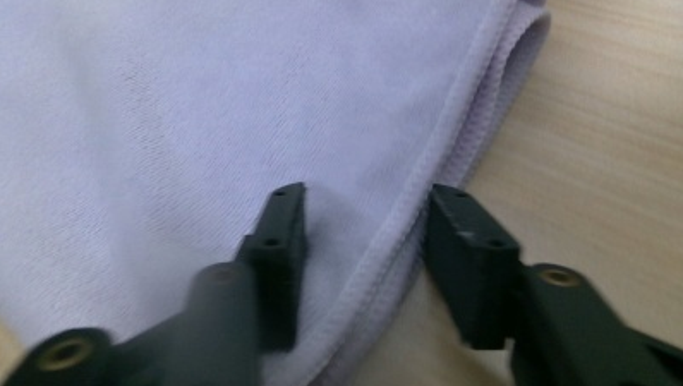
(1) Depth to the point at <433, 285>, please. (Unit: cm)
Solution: ~9.1 cm.
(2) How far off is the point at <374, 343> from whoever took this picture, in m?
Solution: ~0.094 m.
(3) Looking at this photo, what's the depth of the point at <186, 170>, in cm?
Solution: ~11.8 cm.
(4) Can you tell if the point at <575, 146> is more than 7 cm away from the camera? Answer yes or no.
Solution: Yes.
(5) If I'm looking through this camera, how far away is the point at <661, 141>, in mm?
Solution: ~117 mm.
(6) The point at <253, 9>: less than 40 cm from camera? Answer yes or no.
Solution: Yes.
